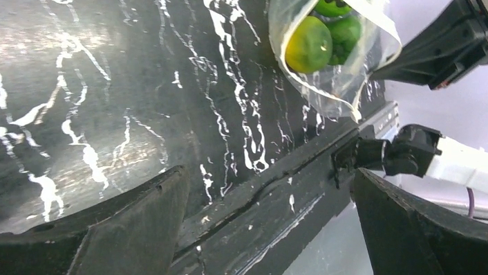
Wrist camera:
Compared with the jaws, the bag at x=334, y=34 is off to the right.
Along the gripper's pointing direction, the bag lies ahead of the fingertips by 12.3 inches.
